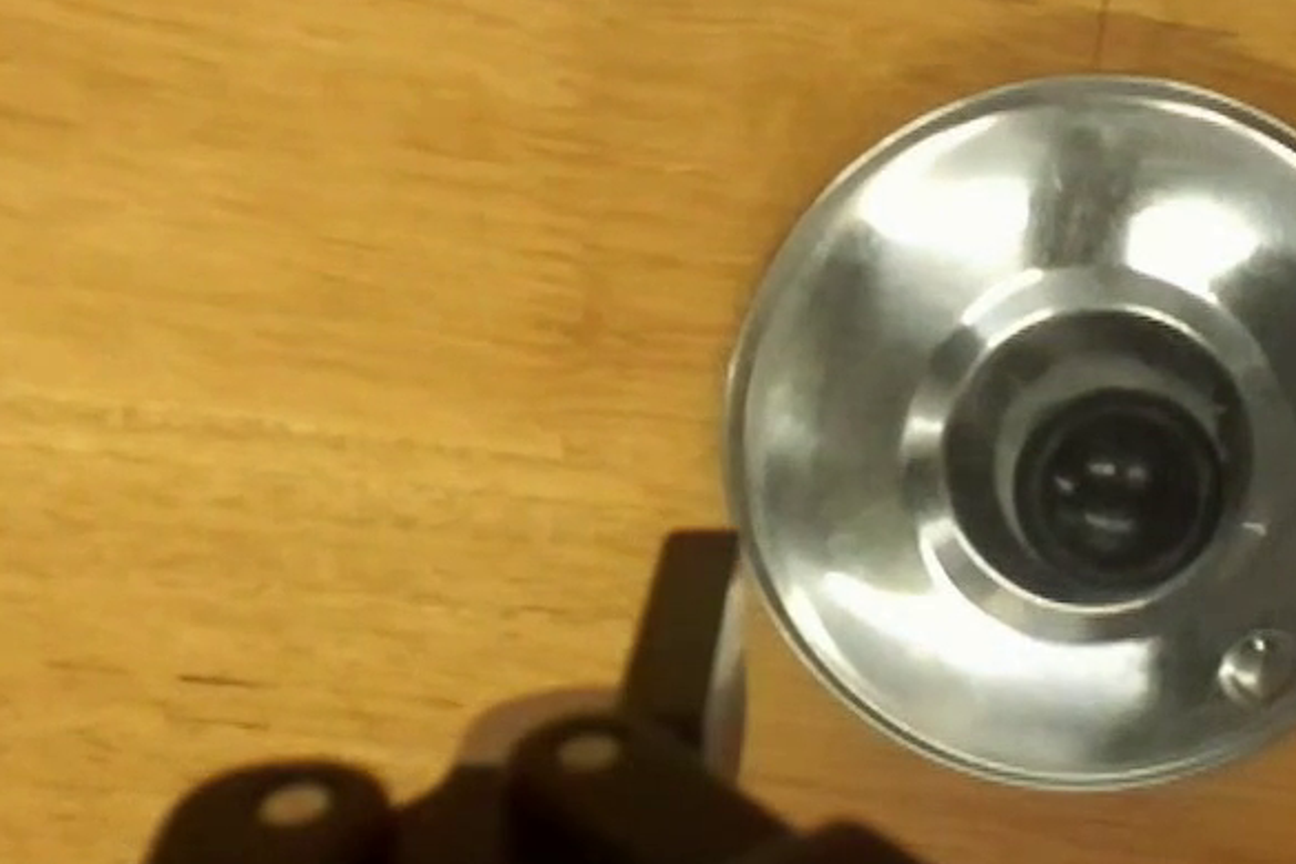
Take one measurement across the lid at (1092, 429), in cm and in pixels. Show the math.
Real span ≈ 9.2 cm
Endpoints: (1092, 78), (1092, 785)
Span in pixels = 785 - 78 = 707 px
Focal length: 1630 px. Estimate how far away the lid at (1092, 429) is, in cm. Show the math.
Depth = focal length × real span / span in pixels = 1630 × 9.2 / 707 = 21.2 cm
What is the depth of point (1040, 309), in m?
0.199
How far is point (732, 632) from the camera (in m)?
0.138
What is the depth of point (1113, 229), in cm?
19.9
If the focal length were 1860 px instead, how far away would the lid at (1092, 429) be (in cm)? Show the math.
Depth = focal length × real span / span in pixels = 1860 × 9.2 / 707 = 24.2 cm
